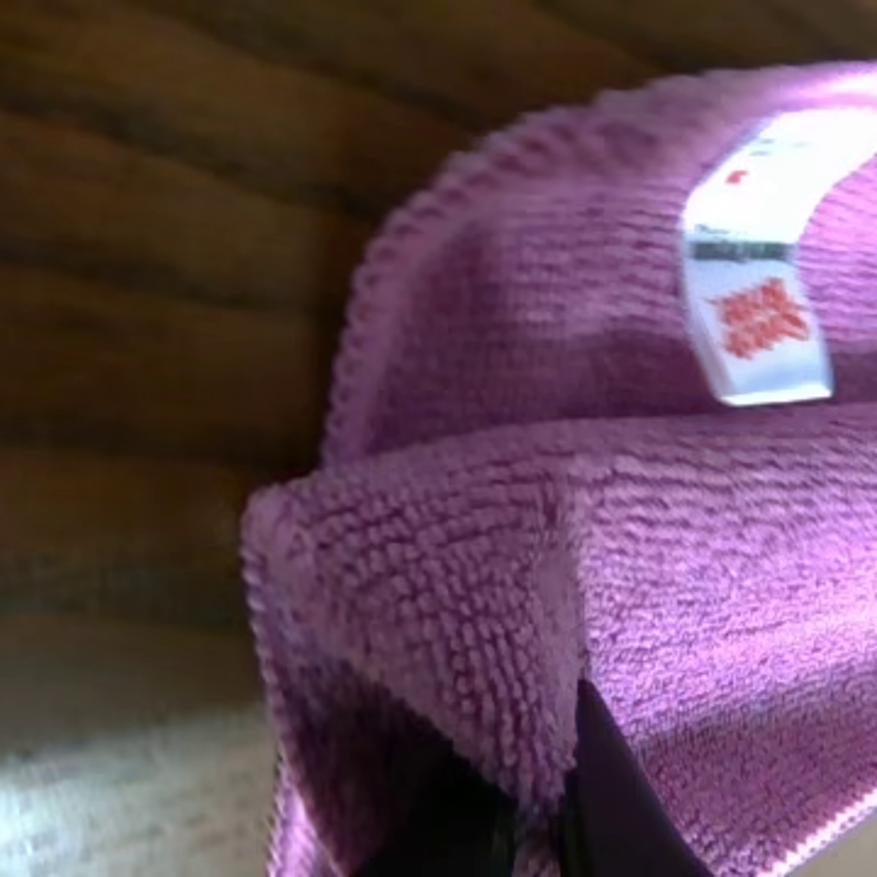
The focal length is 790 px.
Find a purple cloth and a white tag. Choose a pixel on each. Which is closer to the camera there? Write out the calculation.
Purple cloth: at (822, 573), depth ≈ 11.2 cm
White tag: at (756, 198), depth ≈ 9.1 cm
Depths: 9.1 < 11.2
Closer: white tag
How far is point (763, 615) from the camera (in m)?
0.11
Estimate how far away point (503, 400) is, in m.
0.08
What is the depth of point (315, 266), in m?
0.07
